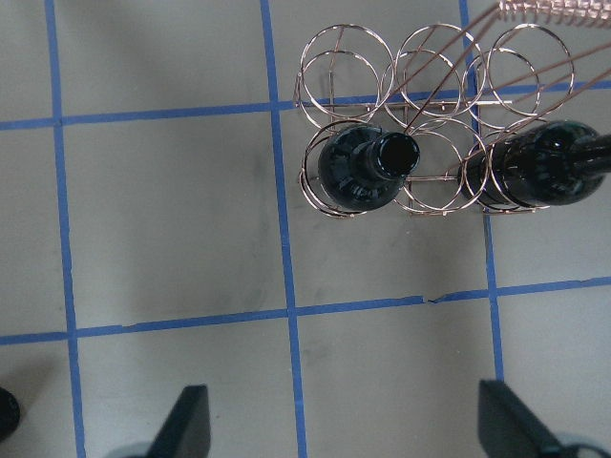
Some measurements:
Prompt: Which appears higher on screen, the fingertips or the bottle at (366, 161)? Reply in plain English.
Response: The bottle at (366, 161) is higher in the frame.

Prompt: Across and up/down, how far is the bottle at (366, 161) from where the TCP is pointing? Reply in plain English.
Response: Lining the jaws up with the bottle at (366, 161) requires a translation of 2.5 cm right and 9.0 cm up.

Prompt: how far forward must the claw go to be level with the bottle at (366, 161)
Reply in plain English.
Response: The axial distance from the jaws to the bottle at (366, 161) is 13.3 cm.

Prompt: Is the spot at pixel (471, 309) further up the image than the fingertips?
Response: Yes.

